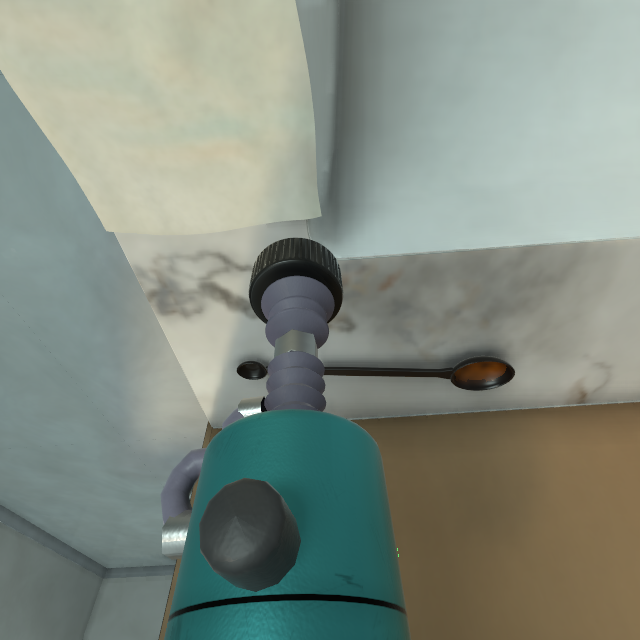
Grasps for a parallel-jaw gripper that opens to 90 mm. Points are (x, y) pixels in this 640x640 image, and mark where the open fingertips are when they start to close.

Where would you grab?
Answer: [[418, 381], [425, 347]]

